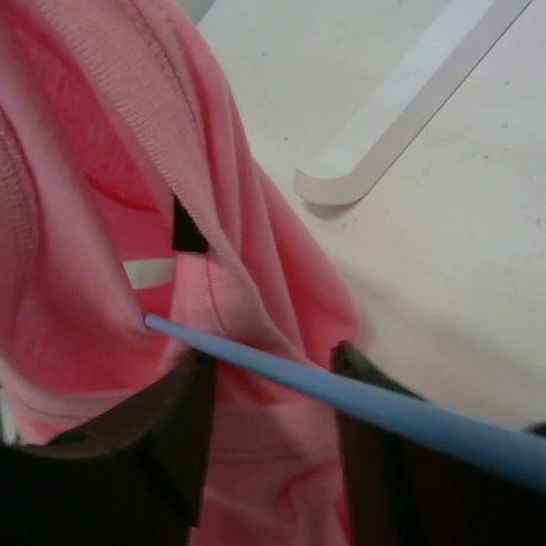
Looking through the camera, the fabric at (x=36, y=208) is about 114mm away.
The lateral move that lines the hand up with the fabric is 60mm left.
